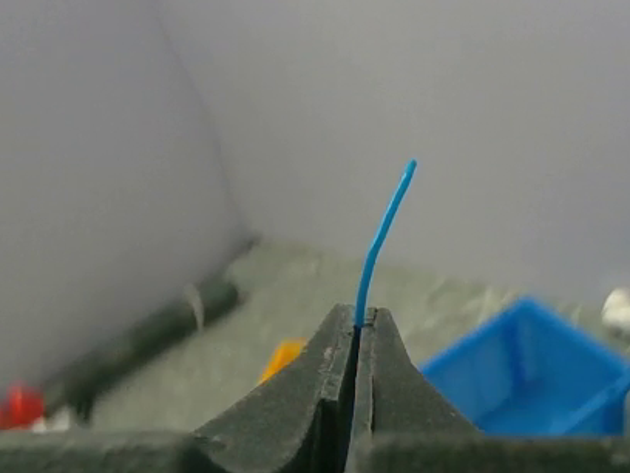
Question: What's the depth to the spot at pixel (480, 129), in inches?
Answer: The camera sees the spot at pixel (480, 129) at a depth of 30.0 in.

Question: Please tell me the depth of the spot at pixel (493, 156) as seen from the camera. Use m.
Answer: The estimated depth of the spot at pixel (493, 156) from the camera is 0.772 m.

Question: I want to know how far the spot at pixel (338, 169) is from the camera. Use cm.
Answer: Relative to the camera, the spot at pixel (338, 169) sits at a depth of 94.5 cm.

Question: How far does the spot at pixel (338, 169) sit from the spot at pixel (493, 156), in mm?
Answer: From the spot at pixel (493, 156) to the spot at pixel (338, 169) it is 246 mm.

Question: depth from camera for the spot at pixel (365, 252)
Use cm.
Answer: From the lens, the spot at pixel (365, 252) is about 101.0 cm away.

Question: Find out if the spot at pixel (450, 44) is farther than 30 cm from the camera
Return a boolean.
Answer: True

